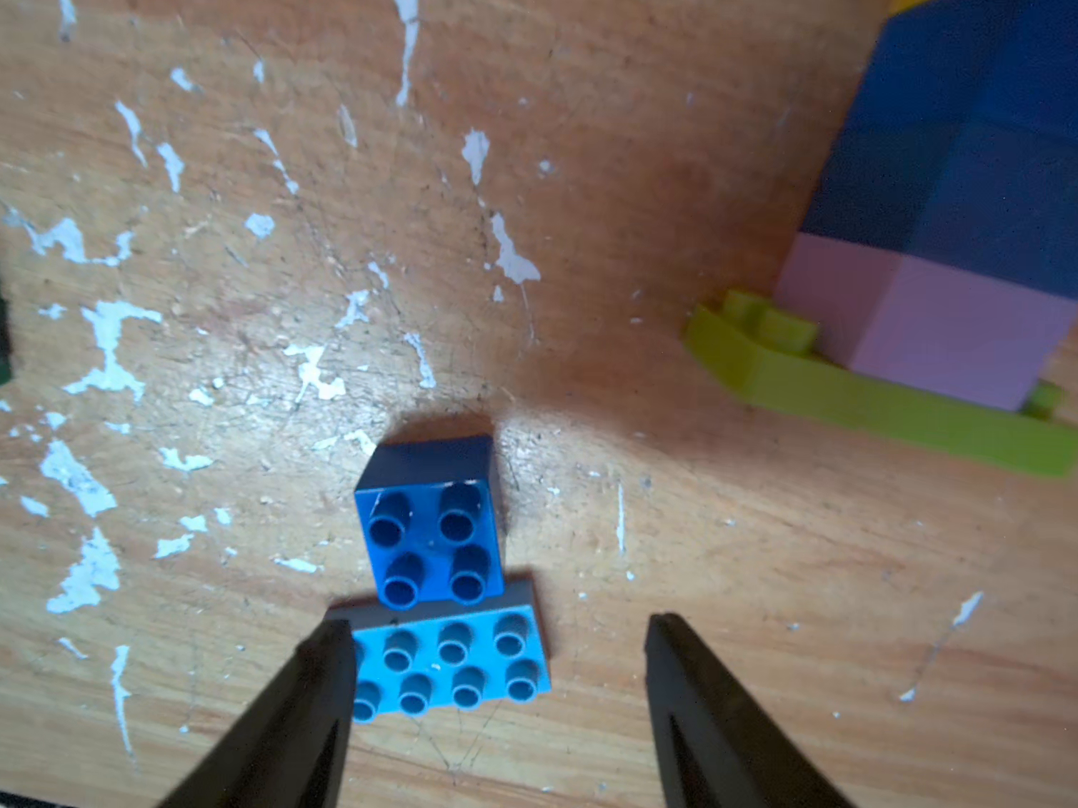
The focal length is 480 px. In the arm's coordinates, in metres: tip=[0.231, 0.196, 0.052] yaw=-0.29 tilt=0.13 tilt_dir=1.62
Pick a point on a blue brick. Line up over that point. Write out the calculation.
Blue brick: pixel (426, 488)
Spot straight below the gripper: (506, 562)
Offset right in the picture ~ -0.018 m
Offset up in the picture ~ 0.019 m
Picture right, in the arm's axes = (cos(yaw), sin(yaw)) = (cos(-0.29), sin(-0.29)) = (0.958, -0.286)
Picture up, in the arm's axes = (-sin(yaw), cos(yaw)) = (0.286, 0.958)
Move = offset right * picture right + offset up * picture up = -0.018 * (0.958, -0.286) + 0.019 * (0.286, 0.958) = (-0.012, 0.023) m
Goal = tip + move = (0.231, 0.196) + (-0.012, 0.023) = (0.219, 0.219) m
Length of the move = sqrt((-0.012)**2 + 0.023**2) = 0.026 m
Lined up before the move (within 0.02 m)? 0.026 >= 0.02, so no
